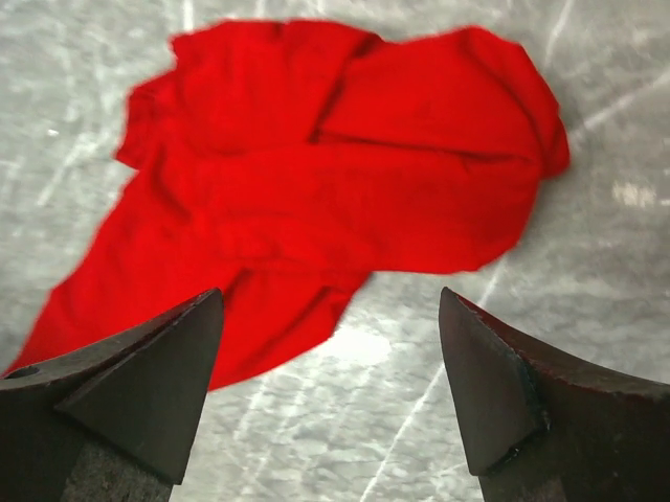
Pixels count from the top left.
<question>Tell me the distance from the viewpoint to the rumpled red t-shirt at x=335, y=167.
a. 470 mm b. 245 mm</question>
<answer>b.</answer>
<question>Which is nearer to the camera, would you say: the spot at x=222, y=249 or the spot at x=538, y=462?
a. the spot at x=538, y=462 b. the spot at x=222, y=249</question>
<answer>a.</answer>
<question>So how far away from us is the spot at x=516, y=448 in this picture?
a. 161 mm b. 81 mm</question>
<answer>b.</answer>
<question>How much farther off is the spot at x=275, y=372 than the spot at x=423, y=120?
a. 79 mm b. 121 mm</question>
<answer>a.</answer>
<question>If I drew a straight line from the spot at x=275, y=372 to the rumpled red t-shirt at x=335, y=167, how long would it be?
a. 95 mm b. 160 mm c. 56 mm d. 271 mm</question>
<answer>b.</answer>
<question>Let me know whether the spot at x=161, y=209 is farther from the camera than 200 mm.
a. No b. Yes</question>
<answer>b.</answer>
